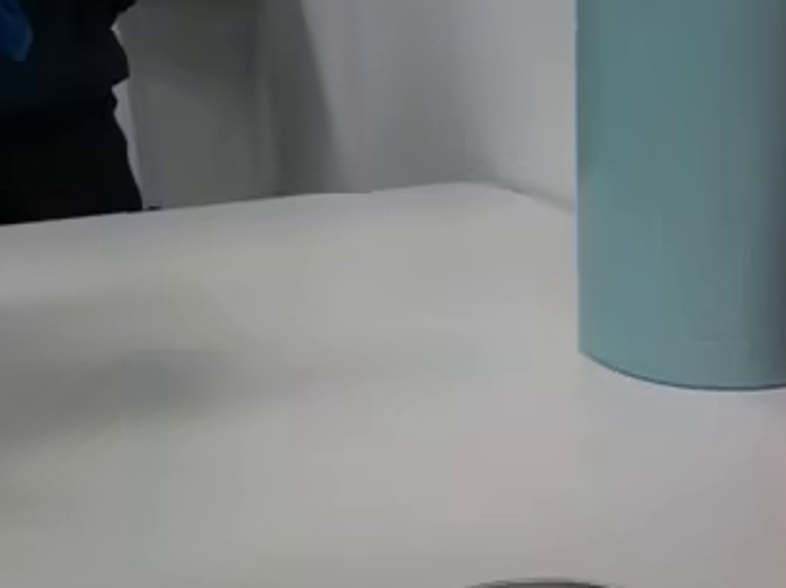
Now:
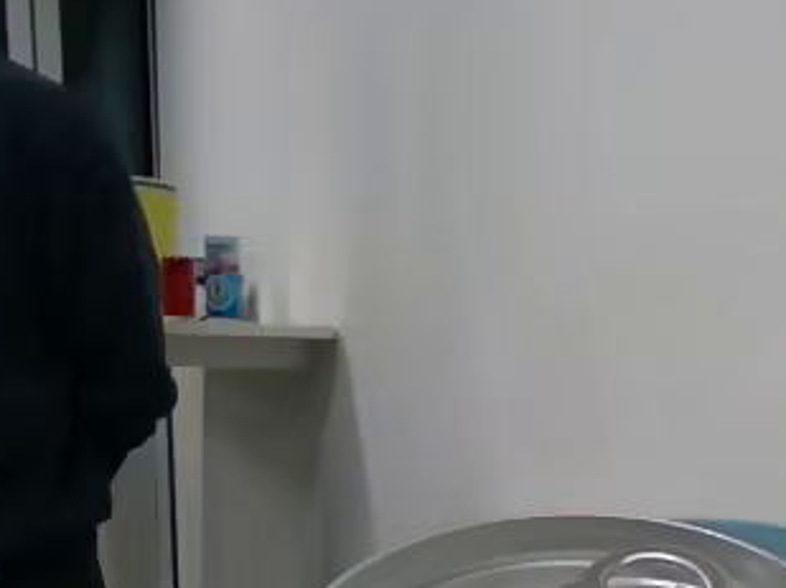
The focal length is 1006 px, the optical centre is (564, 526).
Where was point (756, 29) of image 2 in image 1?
out of view
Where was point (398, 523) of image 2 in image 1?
[359, 88]
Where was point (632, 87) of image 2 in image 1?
out of view
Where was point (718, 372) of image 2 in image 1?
out of view
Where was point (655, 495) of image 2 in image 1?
out of view
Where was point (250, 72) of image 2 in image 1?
out of view
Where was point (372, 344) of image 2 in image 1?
out of view
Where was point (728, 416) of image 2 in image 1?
out of view
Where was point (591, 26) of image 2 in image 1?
out of view
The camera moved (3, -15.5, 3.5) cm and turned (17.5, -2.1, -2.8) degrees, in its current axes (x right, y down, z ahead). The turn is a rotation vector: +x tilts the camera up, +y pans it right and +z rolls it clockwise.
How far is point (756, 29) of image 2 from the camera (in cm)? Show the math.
Same point in image 1: out of view, so can't triangulate
Estimated depth ≈ 65.4 cm
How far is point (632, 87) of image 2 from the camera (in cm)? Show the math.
Same point in image 1: out of view, so can't triangulate
Estimated depth ≈ 79.1 cm
